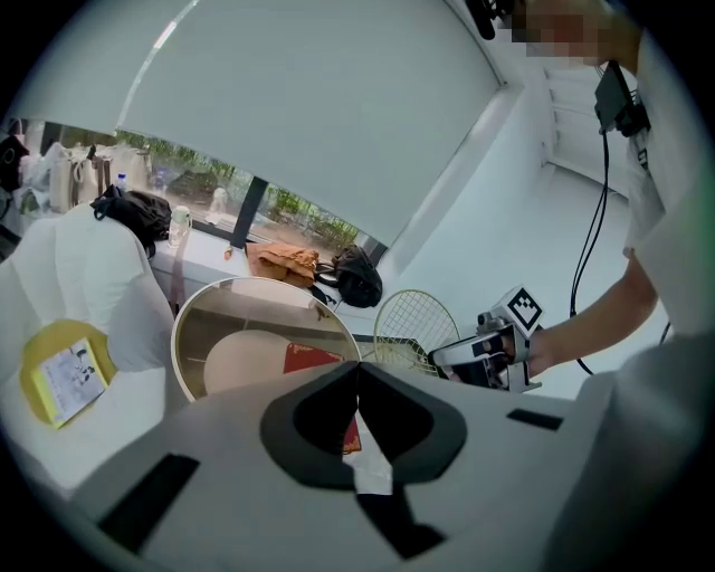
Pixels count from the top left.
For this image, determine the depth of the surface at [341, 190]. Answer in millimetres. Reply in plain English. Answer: Around 805 millimetres.
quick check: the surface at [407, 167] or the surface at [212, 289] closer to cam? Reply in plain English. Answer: I'd say the surface at [212, 289].
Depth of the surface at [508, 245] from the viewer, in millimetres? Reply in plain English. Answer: About 952 millimetres from the camera.
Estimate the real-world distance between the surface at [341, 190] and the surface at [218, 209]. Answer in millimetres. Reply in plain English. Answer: 844 millimetres
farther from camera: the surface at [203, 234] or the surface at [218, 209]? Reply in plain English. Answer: Probably the surface at [218, 209].
